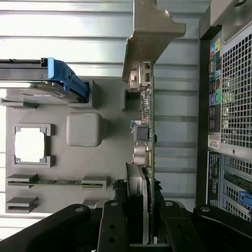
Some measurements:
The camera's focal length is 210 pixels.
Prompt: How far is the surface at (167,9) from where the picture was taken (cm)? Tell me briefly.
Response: 31.7 centimetres or so.

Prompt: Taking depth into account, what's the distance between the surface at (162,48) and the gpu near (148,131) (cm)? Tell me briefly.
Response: About 5.4 centimetres, straight-line.

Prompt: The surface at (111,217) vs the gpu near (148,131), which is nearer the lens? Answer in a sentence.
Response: I'd say the surface at (111,217).

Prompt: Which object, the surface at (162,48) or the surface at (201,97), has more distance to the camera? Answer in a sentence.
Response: The surface at (201,97) is deeper.

